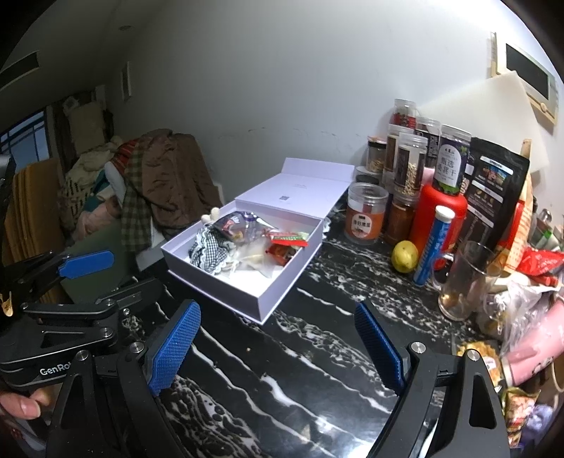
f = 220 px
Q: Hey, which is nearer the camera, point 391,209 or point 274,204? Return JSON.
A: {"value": "point 391,209"}
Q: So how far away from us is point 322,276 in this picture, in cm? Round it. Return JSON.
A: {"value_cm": 36}
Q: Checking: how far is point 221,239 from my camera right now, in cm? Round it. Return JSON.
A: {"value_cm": 36}
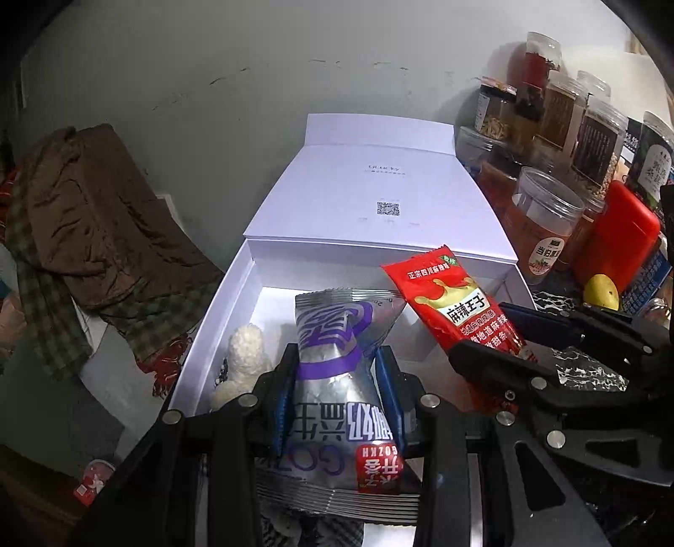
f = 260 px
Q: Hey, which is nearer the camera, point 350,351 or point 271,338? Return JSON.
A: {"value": "point 350,351"}
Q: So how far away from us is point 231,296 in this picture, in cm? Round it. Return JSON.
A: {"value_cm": 17}
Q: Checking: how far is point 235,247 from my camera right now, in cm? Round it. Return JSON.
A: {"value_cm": 66}
